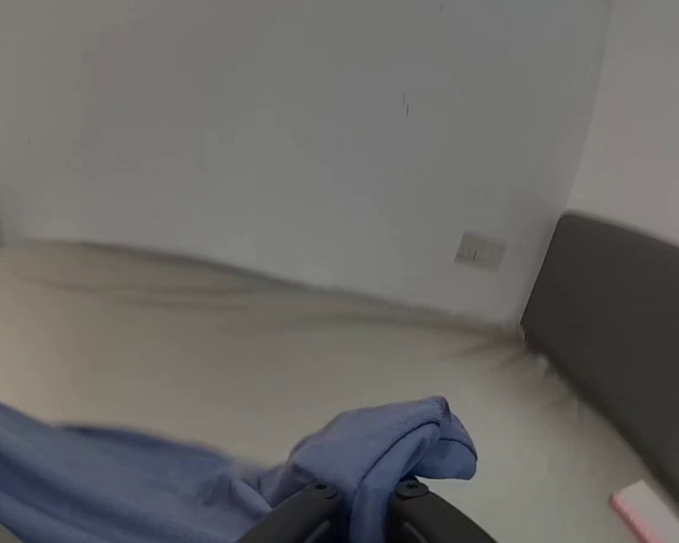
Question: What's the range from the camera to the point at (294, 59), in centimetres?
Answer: 94.8 cm or so.

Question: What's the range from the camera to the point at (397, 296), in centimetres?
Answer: 117.7 cm or so.

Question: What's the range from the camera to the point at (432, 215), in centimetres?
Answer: 110.1 cm or so.

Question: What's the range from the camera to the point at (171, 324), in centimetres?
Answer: 71.7 cm or so.

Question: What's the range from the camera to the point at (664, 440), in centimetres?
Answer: 46.0 cm or so.

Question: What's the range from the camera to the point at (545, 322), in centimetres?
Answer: 102.5 cm or so.

